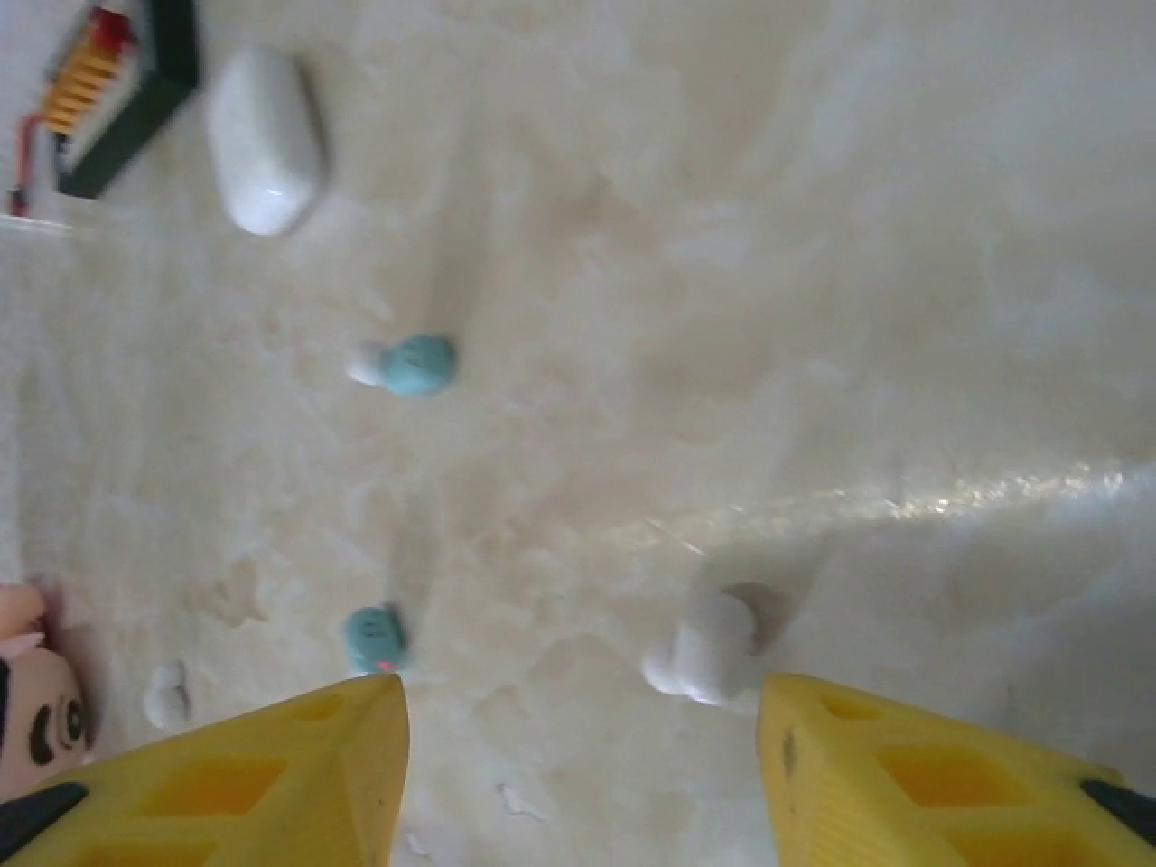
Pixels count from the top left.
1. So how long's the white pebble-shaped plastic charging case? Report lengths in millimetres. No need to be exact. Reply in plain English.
About 59 millimetres.
